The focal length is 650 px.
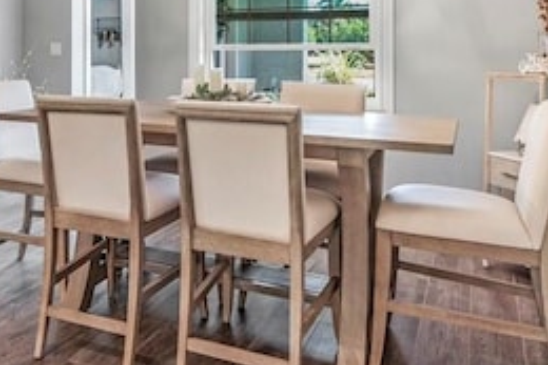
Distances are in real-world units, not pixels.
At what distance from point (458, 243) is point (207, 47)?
2978 mm

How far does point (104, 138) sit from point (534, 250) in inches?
58.1

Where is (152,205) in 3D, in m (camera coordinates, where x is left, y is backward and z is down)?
(0.47, -2.51, 0.09)

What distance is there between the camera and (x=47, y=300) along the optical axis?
2473mm

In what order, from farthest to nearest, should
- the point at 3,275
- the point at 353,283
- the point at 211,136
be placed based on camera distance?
the point at 3,275 → the point at 353,283 → the point at 211,136

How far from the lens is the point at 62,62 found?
6173 mm

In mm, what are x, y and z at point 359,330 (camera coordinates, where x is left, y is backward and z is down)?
(-278, -2525, 507)

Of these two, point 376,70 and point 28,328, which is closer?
point 28,328

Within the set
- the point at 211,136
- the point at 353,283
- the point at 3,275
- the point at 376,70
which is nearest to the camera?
the point at 211,136

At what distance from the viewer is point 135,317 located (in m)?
2.37

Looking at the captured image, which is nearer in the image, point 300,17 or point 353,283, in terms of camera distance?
point 353,283

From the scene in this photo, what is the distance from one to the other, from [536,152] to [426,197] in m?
0.41

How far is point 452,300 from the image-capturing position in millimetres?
3366

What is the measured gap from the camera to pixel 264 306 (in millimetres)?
3113

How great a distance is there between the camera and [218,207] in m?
2.26

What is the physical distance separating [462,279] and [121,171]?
1299 mm

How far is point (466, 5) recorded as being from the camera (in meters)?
4.35

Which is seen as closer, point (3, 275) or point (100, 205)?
point (100, 205)

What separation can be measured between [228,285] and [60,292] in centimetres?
89

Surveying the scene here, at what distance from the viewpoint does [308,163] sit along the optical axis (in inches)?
132

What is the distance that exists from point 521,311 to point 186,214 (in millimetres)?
1753

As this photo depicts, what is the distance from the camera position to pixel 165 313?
118 inches

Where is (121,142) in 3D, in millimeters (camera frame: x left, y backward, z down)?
(552, -2289, -141)
